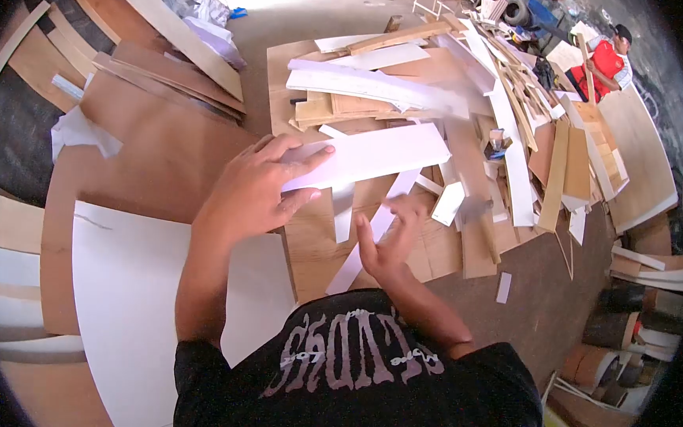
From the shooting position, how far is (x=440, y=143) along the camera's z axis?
339 millimetres

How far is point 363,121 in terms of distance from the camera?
0.86m

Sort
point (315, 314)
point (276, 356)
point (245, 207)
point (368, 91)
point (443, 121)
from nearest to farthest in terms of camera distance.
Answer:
point (245, 207)
point (276, 356)
point (315, 314)
point (368, 91)
point (443, 121)

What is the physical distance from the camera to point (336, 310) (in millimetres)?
490

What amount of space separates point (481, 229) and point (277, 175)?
0.71 metres

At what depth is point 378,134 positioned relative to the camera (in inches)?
13.08

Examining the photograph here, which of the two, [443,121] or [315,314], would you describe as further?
[443,121]

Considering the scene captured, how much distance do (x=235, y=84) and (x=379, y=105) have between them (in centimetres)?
124.1

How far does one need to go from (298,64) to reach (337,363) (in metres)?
0.92

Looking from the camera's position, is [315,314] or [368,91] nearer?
[315,314]

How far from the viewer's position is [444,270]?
0.76m

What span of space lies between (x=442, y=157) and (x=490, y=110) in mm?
722

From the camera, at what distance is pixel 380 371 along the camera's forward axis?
26.8cm

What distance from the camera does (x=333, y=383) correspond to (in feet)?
0.83

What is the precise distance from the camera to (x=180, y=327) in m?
0.28

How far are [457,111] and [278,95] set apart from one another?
0.70 meters

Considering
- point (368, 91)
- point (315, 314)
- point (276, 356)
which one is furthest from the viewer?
point (368, 91)

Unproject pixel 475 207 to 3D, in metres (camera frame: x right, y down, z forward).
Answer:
(0.447, -0.017, 0.720)

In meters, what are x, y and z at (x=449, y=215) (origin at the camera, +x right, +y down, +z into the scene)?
(0.350, 0.009, 0.735)

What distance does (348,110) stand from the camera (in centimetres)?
82.1

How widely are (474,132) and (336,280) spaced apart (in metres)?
0.73

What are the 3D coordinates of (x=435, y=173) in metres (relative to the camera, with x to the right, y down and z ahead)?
(0.343, -0.142, 0.825)
